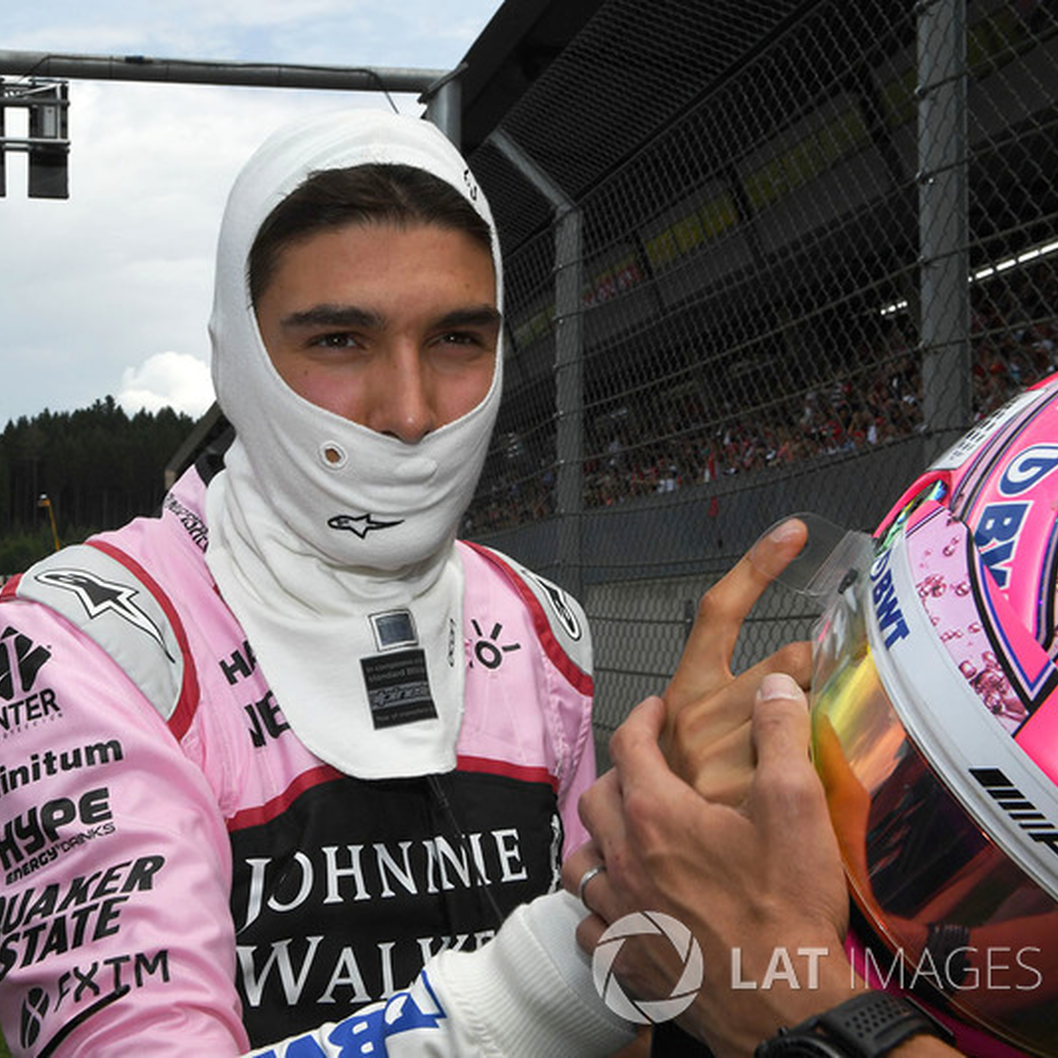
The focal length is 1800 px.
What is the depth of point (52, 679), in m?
1.218
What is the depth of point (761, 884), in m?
0.950
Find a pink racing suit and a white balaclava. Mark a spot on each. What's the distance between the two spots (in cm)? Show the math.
Pink racing suit: pixel (231, 810), depth ≈ 127.0 cm
White balaclava: pixel (340, 511), depth ≈ 135.6 cm
Gap across the image ≈ 22.6 cm
Depth gap = 135.6 - 127.0 = 8.6 cm
Distance = sqrt(gap across the image^2 + depth gap^2) = sqrt(22.6^2 + 8.6^2) = 24.2 cm
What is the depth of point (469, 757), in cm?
134.5
